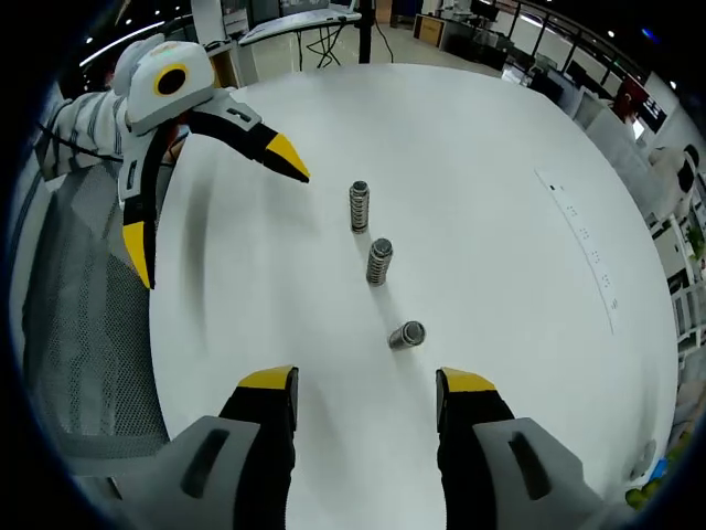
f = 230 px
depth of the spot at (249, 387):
8.2 cm
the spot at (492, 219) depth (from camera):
23.6 cm
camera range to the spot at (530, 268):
21.3 cm
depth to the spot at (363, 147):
27.1 cm
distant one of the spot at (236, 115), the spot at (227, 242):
the spot at (227, 242)
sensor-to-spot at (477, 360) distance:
17.7 cm
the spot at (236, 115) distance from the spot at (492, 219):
28.2 cm
